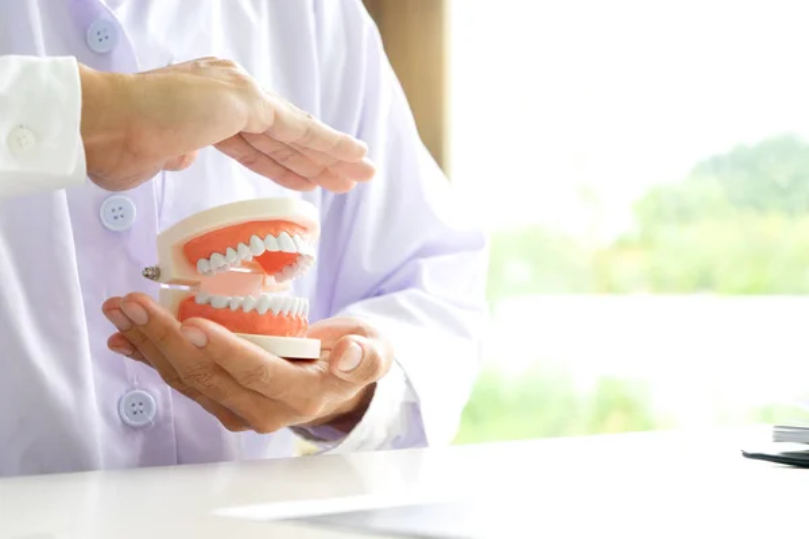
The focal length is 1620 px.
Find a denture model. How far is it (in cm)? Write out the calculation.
Location: (243, 271)
Edge pixels: (158, 235), (308, 301)
Size in the image = √((308 − 158)² + (301 − 235)²) = 164 px
True size ≈ 8.0 cm
Depth = focal length × true size ÷ size in the image = 1620 × 8.0 ÷ 164 = 79.0 cm
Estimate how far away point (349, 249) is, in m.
1.018
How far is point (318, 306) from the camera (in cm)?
102.7
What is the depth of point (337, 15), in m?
1.046
